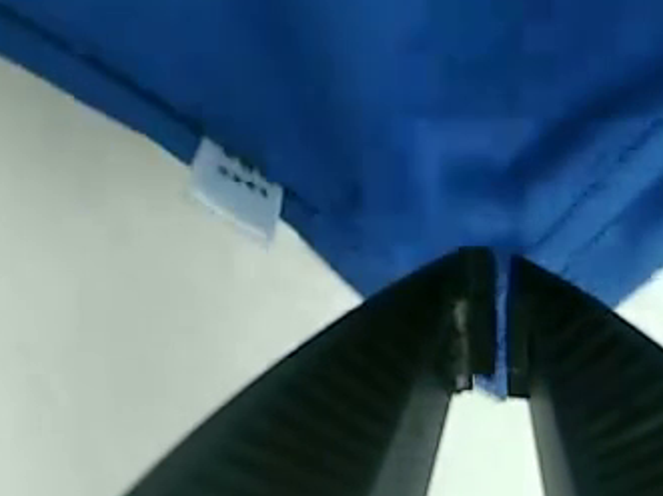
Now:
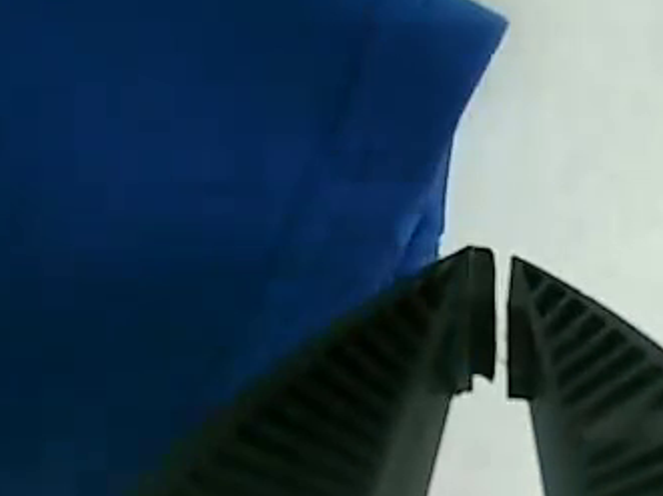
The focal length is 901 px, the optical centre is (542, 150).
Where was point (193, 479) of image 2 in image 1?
on the gripper
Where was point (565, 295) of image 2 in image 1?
on the gripper
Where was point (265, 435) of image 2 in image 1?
on the gripper
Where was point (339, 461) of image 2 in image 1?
on the gripper
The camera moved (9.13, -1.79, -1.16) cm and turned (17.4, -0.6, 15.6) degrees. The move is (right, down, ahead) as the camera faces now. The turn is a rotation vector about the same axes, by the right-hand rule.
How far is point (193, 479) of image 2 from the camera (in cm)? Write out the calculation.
Match in image 1: it moves with the camera, so can't triangulate
Depth: about 8.7 cm
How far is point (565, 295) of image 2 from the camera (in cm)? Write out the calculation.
Match in image 1: it moves with the camera, so can't triangulate
Depth: about 12.3 cm
